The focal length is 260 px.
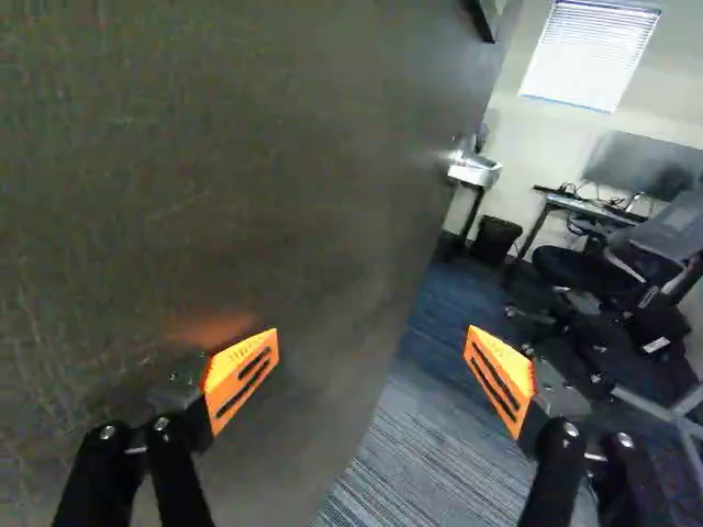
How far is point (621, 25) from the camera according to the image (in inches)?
69.46

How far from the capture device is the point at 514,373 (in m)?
0.13

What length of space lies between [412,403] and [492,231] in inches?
77.96

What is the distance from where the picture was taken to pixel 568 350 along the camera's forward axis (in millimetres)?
1663

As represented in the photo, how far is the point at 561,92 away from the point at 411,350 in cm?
239.6

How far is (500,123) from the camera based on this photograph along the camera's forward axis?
2.38 m

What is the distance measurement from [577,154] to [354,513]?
9.332 feet

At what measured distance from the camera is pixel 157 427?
10.1 centimetres

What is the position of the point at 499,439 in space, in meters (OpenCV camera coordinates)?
(0.576, 0.695, 1.089)

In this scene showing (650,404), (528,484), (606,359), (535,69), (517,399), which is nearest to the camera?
(517,399)

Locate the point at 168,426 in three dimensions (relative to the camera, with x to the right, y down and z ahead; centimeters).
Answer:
(-7.6, 6.1, 10.3)

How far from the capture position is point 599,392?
4.612 feet

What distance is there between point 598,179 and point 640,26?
3.438 ft

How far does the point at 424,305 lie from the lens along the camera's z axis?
1816 millimetres

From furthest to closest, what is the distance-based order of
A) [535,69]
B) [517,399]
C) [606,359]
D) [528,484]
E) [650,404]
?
[535,69]
[606,359]
[650,404]
[528,484]
[517,399]

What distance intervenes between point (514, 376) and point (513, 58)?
303.0 centimetres

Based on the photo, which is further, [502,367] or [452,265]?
[452,265]

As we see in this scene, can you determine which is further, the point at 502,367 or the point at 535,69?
the point at 535,69

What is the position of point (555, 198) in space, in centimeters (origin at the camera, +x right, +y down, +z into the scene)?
(149.6, -58.2, 201.7)

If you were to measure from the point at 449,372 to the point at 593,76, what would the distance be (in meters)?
2.48

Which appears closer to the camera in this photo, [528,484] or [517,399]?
[517,399]

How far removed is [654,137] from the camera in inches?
74.09

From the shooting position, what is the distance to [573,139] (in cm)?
213.4
